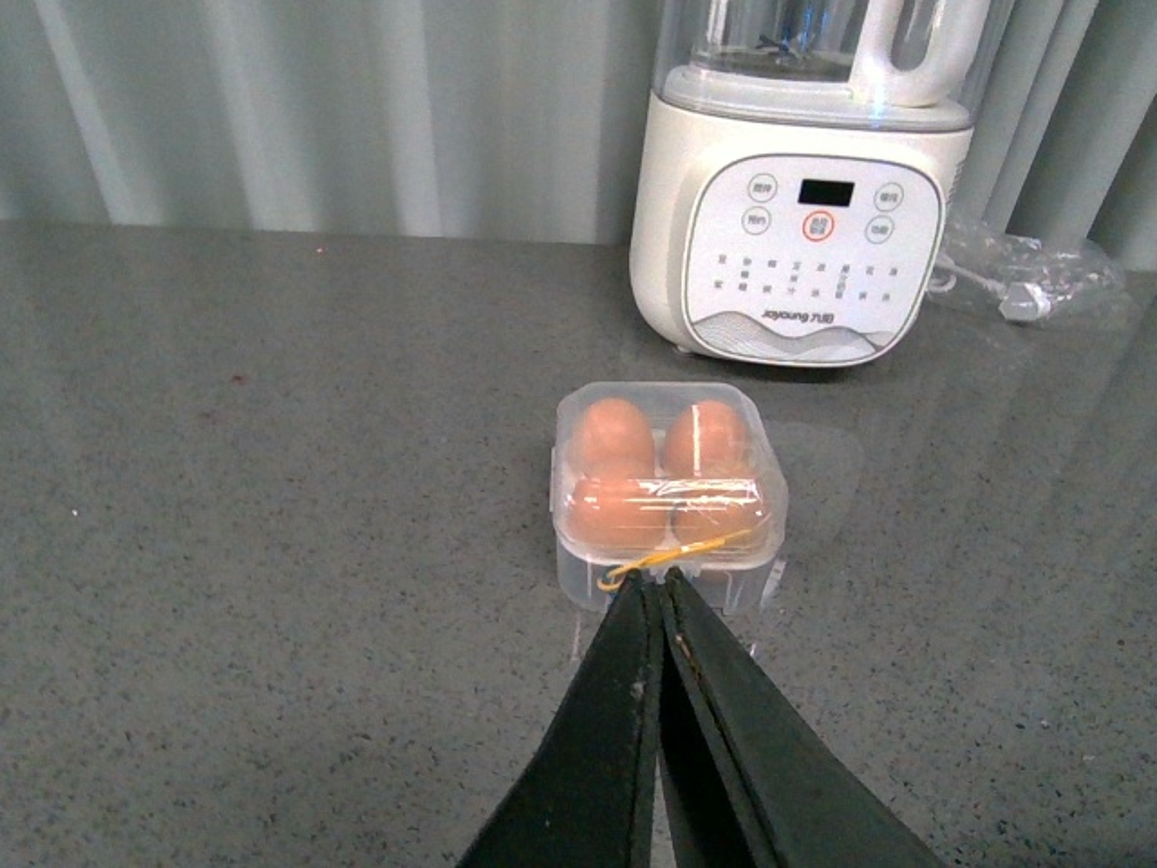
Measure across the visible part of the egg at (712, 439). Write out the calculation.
True size: about 3.7 cm
Opposite edges: (666, 439), (749, 439)
Apparent size = 749 - 666 = 83 px
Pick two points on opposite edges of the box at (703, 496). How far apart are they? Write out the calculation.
True size: about 9.8 cm
Opposite edges: (552, 495), (787, 498)
Apparent size = sqrt((787 - 552)^2 + (498 - 495)^2) = 235 px
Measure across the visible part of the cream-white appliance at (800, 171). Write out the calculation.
True size: about 18.9 cm
Opposite edges: (643, 151), (951, 192)
Apparent size = sqrt((951 - 643)^2 + (192 - 151)^2) = 311 px
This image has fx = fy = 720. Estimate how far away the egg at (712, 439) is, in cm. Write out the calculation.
Distance from the camera = focal length * true size / apparent size = 720 * 3.7 / 83 = 32.1 cm
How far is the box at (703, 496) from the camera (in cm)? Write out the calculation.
Distance from the camera = focal length * true size / apparent size = 720 * 9.8 / 235 = 30.0 cm
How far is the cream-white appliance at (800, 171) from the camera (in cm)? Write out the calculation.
Distance from the camera = focal length * true size / apparent size = 720 * 18.9 / 311 = 43.8 cm
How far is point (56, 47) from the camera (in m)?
0.626
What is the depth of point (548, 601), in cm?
32.4
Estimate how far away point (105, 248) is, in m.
0.658
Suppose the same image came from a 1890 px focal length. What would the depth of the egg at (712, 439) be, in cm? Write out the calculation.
Distance from the camera = focal length * true size / apparent size = 1890 * 3.7 / 83 = 84.3 cm
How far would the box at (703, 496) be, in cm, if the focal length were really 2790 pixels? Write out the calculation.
Distance from the camera = focal length * true size / apparent size = 2790 * 9.8 / 235 = 116.3 cm
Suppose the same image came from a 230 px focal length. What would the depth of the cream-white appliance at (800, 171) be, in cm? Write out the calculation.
Distance from the camera = focal length * true size / apparent size = 230 * 18.9 / 311 = 14.0 cm
